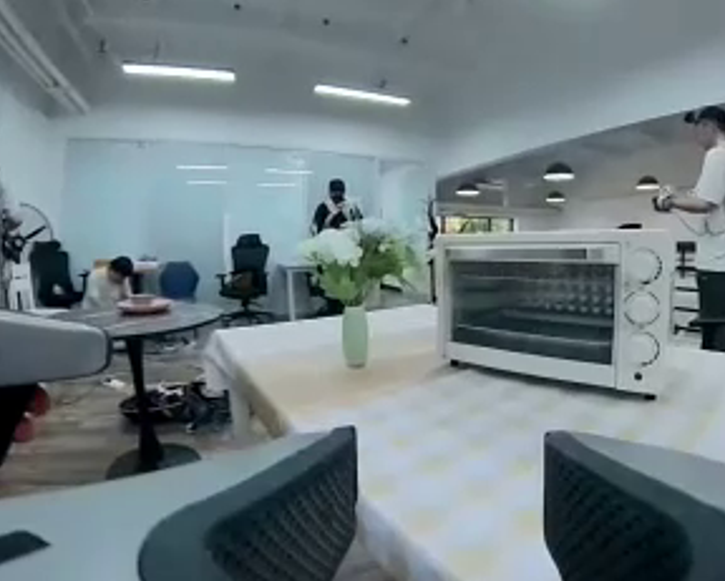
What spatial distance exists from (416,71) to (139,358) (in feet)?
17.998

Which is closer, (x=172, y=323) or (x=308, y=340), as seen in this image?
(x=308, y=340)

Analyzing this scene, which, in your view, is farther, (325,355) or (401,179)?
(401,179)

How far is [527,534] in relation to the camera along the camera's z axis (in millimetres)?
302

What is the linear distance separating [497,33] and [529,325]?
16.701ft

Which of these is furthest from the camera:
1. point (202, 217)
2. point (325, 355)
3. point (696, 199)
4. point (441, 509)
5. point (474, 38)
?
point (202, 217)

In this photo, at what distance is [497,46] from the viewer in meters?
4.275

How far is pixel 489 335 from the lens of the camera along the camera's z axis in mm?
718

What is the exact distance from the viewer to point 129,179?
4963 mm

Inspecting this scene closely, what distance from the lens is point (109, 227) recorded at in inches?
194.79

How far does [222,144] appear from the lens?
5.221 m

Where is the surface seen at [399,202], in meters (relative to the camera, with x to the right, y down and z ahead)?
(0.553, -1.389, 5.910)

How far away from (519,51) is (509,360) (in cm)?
481.1

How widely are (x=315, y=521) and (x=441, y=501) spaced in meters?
0.342

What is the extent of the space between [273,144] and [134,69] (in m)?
2.113

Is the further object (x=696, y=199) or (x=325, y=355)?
(x=696, y=199)

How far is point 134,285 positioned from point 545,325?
5.076 m

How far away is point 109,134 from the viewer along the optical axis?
481.7cm

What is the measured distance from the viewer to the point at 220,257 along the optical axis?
17.405ft

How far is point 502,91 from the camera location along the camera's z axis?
4.370m

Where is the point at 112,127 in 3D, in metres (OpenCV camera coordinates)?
(-3.612, -2.161, 4.815)

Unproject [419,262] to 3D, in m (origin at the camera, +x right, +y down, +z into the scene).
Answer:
(0.115, -0.056, 0.778)

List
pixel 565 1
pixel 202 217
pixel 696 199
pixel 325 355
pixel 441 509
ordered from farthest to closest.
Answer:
1. pixel 202 217
2. pixel 565 1
3. pixel 696 199
4. pixel 325 355
5. pixel 441 509
